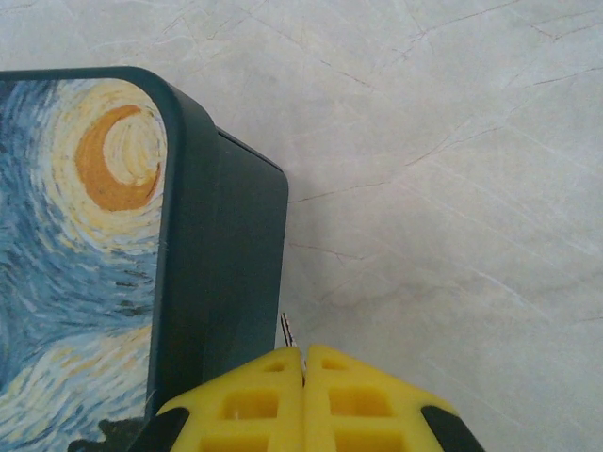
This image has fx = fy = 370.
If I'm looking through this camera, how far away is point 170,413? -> 6.3 centimeters.
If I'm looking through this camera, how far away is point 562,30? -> 11.7 centimeters.
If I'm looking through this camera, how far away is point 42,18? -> 17.3 centimeters.
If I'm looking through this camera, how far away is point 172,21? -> 15.4 centimeters.
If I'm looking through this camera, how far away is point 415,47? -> 12.9 centimeters.
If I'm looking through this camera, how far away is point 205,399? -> 6.7 centimeters.
